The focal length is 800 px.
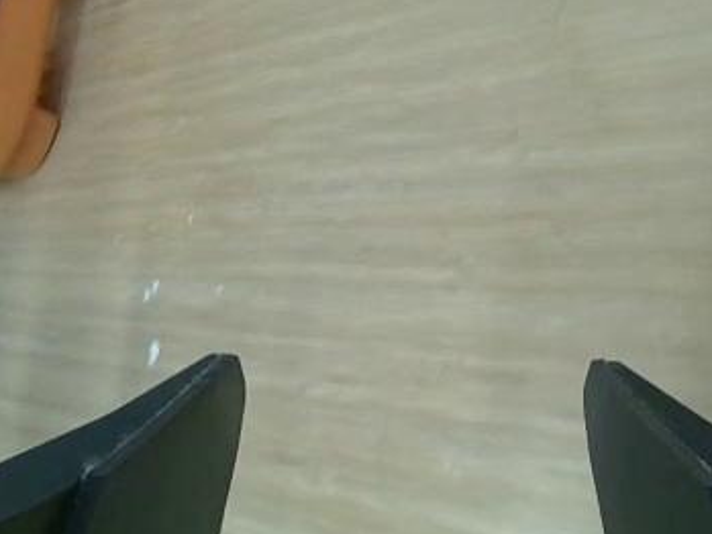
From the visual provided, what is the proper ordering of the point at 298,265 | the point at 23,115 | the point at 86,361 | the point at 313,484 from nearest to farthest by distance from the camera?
the point at 313,484 → the point at 298,265 → the point at 86,361 → the point at 23,115

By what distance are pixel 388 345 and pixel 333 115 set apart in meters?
0.138

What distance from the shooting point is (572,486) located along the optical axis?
319 mm

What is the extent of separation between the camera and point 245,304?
47.1 centimetres

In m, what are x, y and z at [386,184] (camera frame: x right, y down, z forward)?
(0.016, -0.043, 0.415)

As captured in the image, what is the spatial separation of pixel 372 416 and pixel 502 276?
9.8cm

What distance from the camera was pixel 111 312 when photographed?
562 mm

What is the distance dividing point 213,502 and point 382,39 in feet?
1.131

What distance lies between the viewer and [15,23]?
2.044 feet

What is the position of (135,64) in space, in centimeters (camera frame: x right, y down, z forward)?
(-15.9, -14.7, 59.8)

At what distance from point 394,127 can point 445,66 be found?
4.1 cm

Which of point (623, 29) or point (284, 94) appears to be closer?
point (623, 29)

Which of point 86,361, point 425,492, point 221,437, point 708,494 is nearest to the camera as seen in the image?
point 708,494

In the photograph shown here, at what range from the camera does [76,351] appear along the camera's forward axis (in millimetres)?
583

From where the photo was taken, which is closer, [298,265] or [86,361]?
[298,265]

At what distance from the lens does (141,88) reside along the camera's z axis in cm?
58.6

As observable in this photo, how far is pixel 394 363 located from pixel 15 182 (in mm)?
438

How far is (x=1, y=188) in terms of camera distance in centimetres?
70.3

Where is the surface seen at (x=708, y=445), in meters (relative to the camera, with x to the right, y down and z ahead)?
(0.044, 0.022, 0.097)

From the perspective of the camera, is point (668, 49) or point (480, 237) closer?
point (668, 49)

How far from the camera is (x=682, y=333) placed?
300 mm

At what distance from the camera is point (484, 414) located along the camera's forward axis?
0.353 metres

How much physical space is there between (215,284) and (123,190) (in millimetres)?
133
